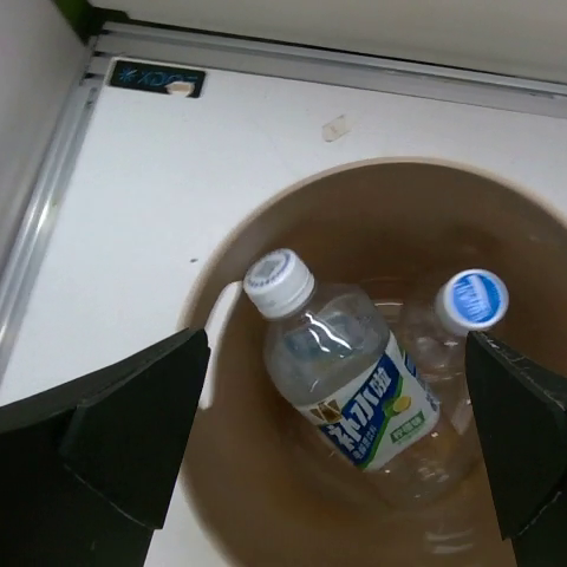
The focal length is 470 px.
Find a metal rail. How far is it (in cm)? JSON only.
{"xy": [39, 200], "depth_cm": 50.4}
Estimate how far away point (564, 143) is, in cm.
46.1
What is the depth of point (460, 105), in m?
0.478
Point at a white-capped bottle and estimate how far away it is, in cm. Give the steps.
Location: (346, 384)
Edge pixels: (299, 411), (397, 345)
Size in pixels = √((397 - 299)² + (411 - 345)²) = 118 px
Physical size ≈ 6.0 cm
Depth = focal length × physical size / size in pixels = 470 × 6.0 / 118 = 23.9 cm
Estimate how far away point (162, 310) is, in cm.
45.1
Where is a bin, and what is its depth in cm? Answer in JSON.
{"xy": [548, 272], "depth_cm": 21.7}
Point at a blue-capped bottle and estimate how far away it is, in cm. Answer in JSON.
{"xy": [473, 298], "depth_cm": 20.8}
